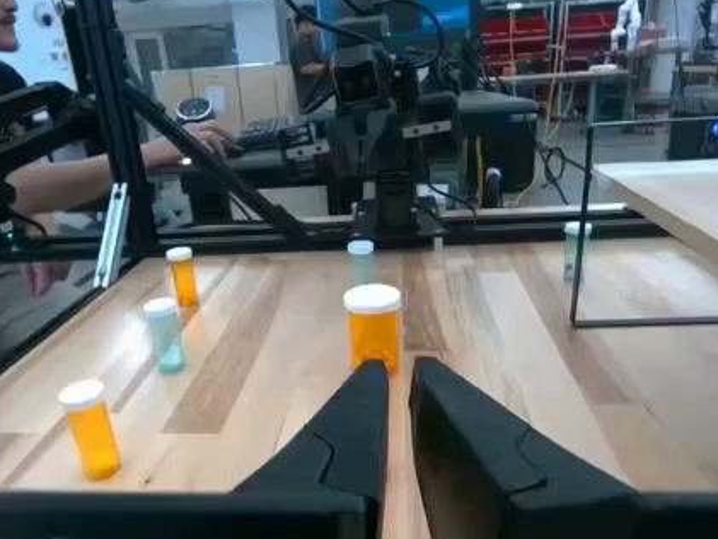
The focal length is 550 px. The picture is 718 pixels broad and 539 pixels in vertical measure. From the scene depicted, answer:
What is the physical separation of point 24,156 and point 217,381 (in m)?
0.618

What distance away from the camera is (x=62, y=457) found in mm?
374

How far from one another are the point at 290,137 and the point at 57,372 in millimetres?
322

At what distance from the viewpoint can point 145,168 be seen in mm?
812

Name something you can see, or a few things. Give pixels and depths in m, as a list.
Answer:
- seated person [65,185]: 0.859 m

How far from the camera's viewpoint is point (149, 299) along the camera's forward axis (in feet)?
2.103

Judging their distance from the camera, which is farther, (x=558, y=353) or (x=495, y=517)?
(x=558, y=353)

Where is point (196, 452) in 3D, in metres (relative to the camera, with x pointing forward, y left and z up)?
(0.372, 0.111, -0.126)

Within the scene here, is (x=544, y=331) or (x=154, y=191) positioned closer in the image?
(x=544, y=331)

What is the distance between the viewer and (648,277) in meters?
0.612

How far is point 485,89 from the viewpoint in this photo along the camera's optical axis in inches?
56.01

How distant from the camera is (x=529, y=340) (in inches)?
19.31

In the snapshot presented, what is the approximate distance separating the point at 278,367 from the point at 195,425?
0.095 meters

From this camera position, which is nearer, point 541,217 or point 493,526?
point 493,526

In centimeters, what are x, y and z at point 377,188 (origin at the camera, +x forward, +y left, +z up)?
(74.3, -2.5, 10.8)

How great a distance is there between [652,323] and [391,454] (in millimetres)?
295

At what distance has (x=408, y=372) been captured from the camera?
1.487ft

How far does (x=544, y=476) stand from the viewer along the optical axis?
61 mm
